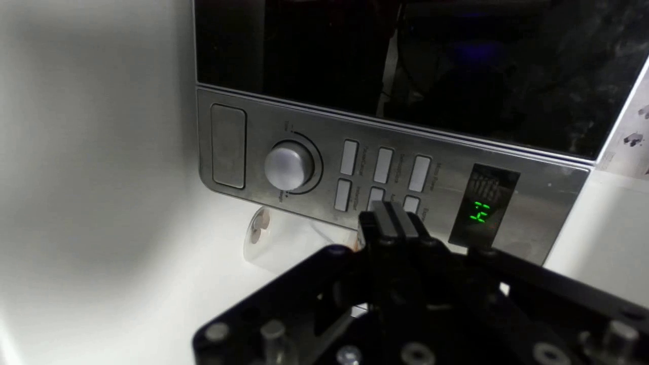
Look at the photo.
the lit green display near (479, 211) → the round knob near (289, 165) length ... 5 in.
